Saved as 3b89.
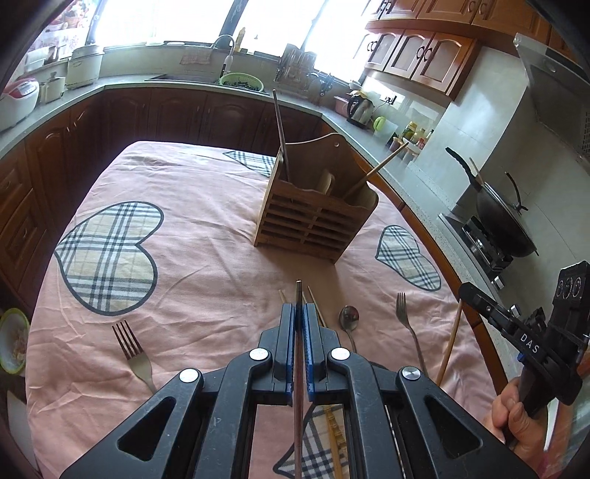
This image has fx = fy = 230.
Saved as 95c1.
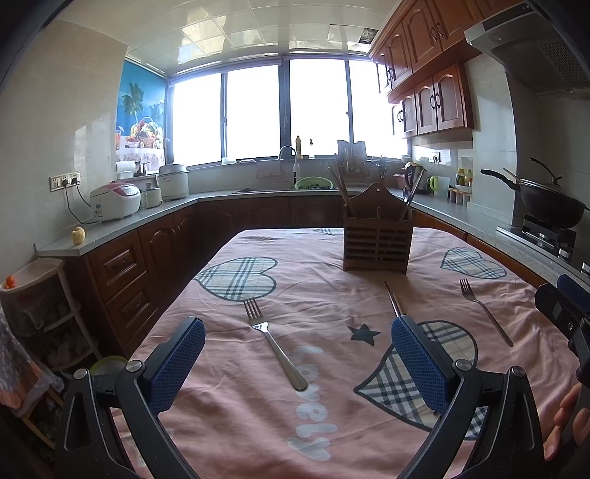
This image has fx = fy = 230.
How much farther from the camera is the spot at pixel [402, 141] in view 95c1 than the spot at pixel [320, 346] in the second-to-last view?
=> 77.6 inches
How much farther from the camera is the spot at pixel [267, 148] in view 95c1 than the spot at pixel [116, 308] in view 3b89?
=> 74.2 inches
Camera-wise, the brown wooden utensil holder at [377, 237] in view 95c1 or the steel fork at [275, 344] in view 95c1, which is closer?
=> The steel fork
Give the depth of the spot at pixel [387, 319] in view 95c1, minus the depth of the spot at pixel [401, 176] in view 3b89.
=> -21.4 inches
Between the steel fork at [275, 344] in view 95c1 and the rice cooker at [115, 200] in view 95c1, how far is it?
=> 48.1 inches
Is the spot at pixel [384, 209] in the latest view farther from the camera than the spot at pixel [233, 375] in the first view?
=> Yep
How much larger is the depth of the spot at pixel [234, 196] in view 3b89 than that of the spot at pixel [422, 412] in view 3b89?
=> 15.2 inches
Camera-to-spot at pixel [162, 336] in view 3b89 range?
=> 8.6 inches
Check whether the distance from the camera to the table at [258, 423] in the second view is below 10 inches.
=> Yep
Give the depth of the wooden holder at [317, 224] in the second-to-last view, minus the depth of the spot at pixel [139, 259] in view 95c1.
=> -25.2 inches
